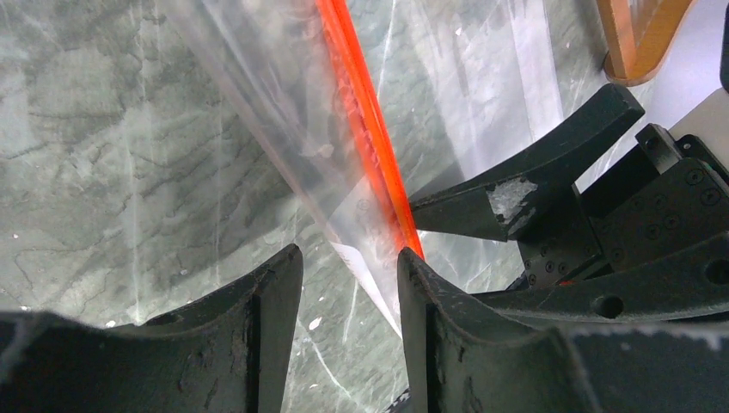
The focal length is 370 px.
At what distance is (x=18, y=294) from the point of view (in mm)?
110

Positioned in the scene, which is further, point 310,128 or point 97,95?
point 310,128

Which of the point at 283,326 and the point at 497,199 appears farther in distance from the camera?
the point at 497,199

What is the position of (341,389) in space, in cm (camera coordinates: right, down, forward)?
(-1.4, 11.7, 23.9)

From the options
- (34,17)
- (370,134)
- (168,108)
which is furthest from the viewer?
(370,134)

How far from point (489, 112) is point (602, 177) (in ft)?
0.26

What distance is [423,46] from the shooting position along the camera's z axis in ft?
0.59

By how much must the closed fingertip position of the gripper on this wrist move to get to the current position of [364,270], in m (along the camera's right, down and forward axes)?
(0.006, 0.018, 0.062)

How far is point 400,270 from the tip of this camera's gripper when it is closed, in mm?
25

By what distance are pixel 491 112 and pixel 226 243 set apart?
182 mm

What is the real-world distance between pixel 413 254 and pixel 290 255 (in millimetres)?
42

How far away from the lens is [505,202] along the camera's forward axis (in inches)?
7.65

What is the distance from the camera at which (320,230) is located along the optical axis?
0.589ft

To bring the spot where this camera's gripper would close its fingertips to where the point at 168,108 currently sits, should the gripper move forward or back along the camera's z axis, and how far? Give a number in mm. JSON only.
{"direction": "back", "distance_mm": 31}

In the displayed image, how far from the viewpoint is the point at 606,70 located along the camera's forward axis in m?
0.32

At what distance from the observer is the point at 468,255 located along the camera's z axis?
287 mm

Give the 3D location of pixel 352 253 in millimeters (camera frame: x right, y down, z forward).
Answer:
(-6, 24, 199)

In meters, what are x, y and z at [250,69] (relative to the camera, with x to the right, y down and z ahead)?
(-0.040, -0.049, 0.131)

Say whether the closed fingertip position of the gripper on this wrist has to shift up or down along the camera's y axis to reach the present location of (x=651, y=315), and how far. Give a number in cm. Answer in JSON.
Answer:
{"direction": "down", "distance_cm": 1.8}

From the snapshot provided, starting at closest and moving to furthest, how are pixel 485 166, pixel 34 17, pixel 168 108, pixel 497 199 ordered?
pixel 34 17 < pixel 168 108 < pixel 497 199 < pixel 485 166

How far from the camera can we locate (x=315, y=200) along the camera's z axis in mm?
171

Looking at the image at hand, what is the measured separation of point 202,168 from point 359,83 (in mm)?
71

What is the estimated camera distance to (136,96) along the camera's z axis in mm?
112

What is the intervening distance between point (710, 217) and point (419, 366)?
0.13 meters

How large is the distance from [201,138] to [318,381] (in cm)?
16.0

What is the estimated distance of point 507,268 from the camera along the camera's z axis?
34.5 centimetres

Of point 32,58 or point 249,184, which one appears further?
point 249,184
